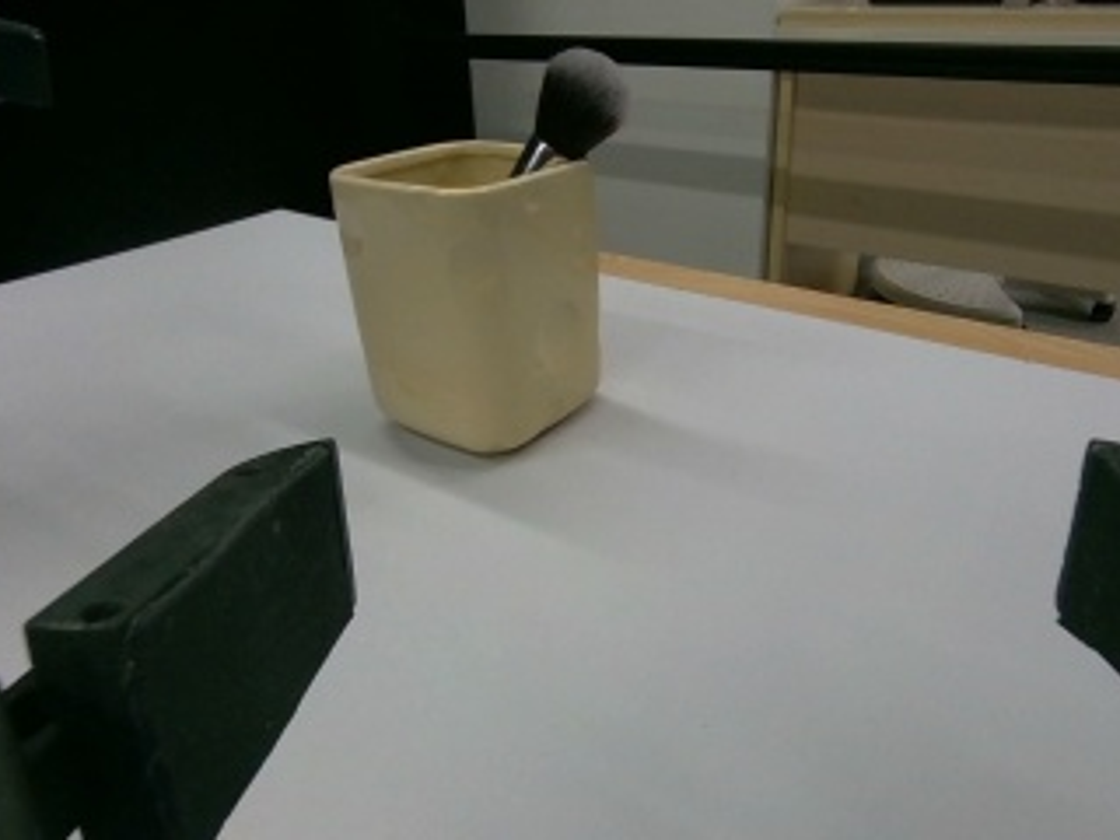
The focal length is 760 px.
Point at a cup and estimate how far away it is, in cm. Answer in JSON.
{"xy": [470, 239], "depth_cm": 26.0}
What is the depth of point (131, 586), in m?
0.06
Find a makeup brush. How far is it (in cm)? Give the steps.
Position in the image: (582, 92)
Opposite edges: (541, 108), (614, 132)
Apparent size = √((614 − 541)² + (132 − 108)²) = 77 px
Physical size ≈ 2.9 cm
Distance from the camera = focal length × physical size ÷ apparent size = 760 × 2.9 ÷ 77 = 28.6 cm
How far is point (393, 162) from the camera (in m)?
0.31
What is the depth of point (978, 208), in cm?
133.2
